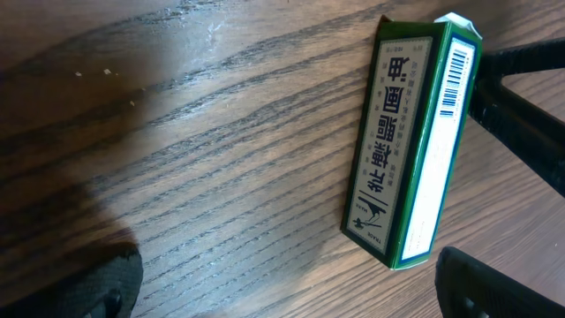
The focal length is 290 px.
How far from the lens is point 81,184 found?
0.083m

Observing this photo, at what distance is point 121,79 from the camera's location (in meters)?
0.080

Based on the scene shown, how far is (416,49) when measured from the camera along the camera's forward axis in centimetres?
10.3

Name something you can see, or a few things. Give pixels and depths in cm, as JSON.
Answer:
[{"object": "box", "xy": [398, 151], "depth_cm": 11.0}, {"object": "barcode", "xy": [450, 79], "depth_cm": 10.1}]

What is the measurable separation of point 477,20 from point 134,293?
193mm

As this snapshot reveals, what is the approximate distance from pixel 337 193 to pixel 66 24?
0.368ft

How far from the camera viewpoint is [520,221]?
0.245 metres

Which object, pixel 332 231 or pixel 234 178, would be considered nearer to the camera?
pixel 234 178

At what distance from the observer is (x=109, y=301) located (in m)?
0.081

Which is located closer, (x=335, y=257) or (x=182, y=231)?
(x=182, y=231)

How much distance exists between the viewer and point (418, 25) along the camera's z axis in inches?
4.04

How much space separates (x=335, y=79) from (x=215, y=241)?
7.9cm

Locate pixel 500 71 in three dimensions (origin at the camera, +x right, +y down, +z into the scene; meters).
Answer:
(0.081, -0.033, 0.106)

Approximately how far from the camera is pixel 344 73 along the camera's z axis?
11.6 centimetres

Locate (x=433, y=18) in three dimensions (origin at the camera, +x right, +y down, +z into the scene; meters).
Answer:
(0.068, -0.065, 0.130)

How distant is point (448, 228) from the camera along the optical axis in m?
0.190

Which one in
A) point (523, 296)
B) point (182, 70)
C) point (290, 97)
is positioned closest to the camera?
point (523, 296)

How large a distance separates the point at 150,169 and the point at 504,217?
26.3 centimetres
